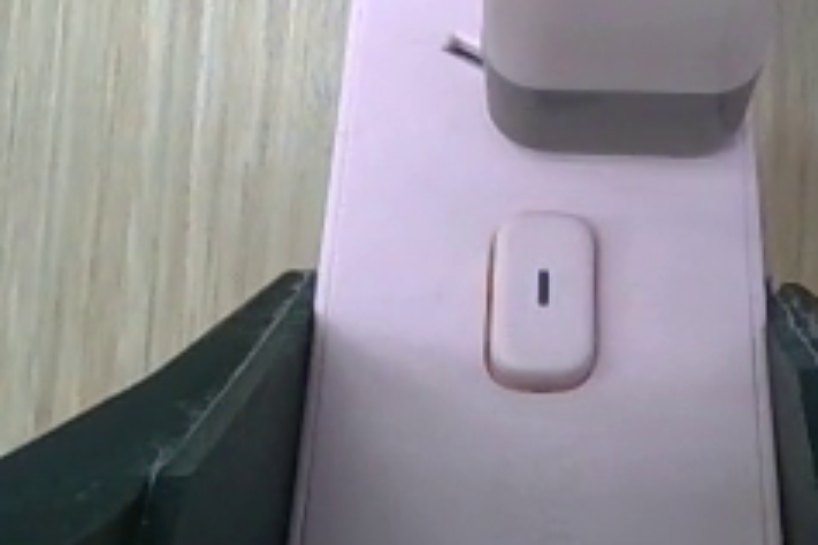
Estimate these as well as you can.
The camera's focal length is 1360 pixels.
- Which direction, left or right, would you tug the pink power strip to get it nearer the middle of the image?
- Left
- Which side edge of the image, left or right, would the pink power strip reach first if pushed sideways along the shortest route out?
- Right
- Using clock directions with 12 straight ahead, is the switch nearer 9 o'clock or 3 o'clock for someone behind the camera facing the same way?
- 3 o'clock
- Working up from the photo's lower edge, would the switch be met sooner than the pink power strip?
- No
